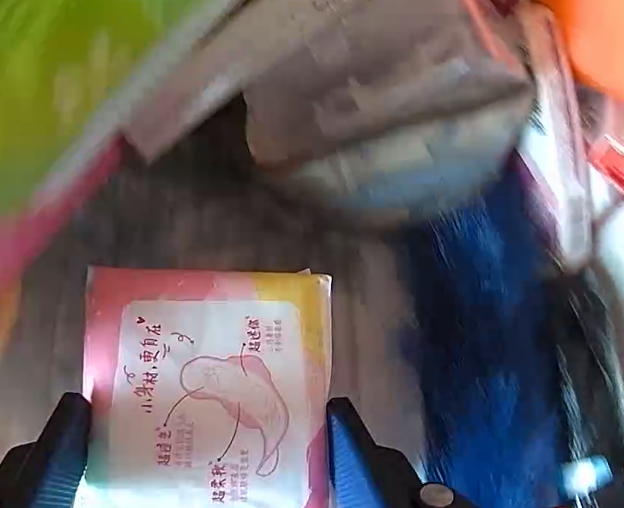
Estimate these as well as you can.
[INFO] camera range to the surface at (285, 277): 0.120 m.
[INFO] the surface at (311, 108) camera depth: 0.136 m.
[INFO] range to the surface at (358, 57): 0.129 m.
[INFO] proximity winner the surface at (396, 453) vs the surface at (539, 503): The surface at (396, 453).
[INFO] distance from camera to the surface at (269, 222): 0.164 m.
